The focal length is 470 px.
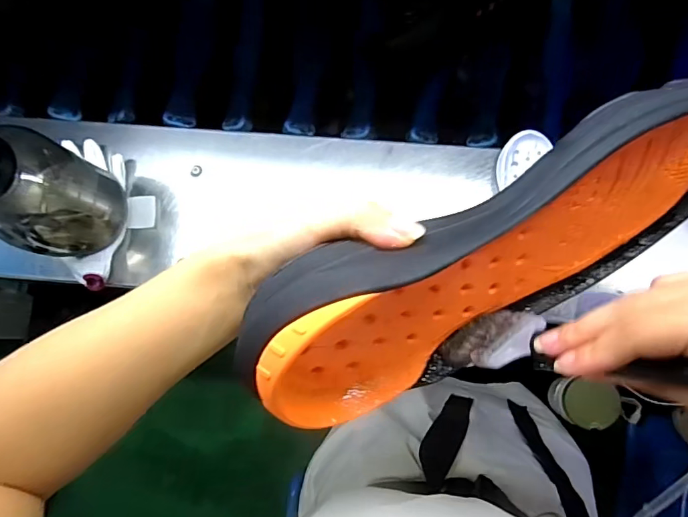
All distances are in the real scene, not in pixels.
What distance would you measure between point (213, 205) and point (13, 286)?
783 millimetres

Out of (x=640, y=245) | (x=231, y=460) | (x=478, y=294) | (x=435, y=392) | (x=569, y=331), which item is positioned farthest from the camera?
(x=231, y=460)

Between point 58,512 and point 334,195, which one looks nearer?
point 334,195

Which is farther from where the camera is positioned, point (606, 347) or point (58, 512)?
point (58, 512)

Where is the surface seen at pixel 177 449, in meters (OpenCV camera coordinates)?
(-0.439, 0.513, 1.290)

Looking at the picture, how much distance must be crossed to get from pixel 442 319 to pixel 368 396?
0.062 metres

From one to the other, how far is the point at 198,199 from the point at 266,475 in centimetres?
84.0

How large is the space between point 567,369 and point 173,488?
4.287ft

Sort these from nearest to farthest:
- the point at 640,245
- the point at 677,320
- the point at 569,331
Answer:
the point at 677,320, the point at 569,331, the point at 640,245

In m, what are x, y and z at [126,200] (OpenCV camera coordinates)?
(-0.300, -0.078, 0.708)

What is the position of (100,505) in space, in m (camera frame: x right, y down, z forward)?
(-0.636, 0.654, 1.282)

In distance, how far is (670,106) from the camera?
22.0 centimetres

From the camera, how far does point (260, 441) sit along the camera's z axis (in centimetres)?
126.0

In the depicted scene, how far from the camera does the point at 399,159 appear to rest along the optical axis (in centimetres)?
66.5

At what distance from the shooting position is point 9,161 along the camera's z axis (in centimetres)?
53.9

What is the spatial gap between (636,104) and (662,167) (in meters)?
0.057

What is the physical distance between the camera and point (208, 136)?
2.327 feet

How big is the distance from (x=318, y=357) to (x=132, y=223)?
1.785ft

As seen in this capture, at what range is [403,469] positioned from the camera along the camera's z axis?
15.09 inches

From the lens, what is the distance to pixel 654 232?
0.287m

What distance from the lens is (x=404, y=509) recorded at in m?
0.261

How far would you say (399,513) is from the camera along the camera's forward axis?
0.255m

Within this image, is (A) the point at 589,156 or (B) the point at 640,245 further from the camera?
(B) the point at 640,245
